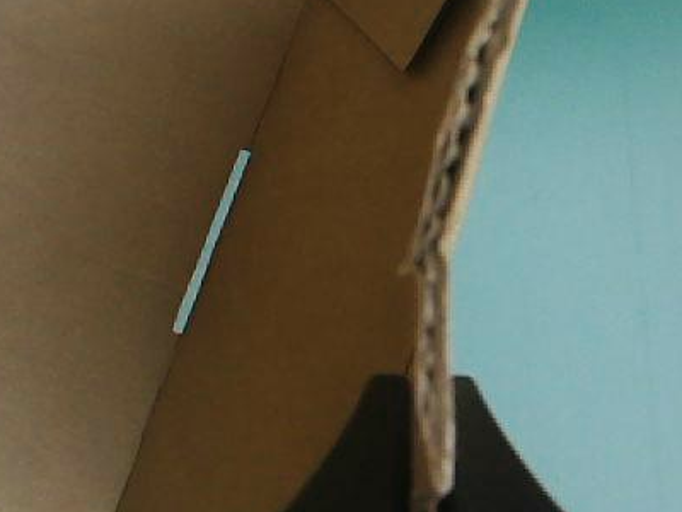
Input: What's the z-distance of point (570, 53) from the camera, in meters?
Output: ~0.334 meters
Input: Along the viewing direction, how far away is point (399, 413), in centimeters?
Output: ~10.5 centimeters
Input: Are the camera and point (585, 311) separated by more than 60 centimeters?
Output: nope
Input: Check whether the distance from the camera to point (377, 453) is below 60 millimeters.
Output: nope
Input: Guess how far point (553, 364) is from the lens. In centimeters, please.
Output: ~33.8 centimeters
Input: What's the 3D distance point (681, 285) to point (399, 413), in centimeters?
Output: ~30.0 centimeters
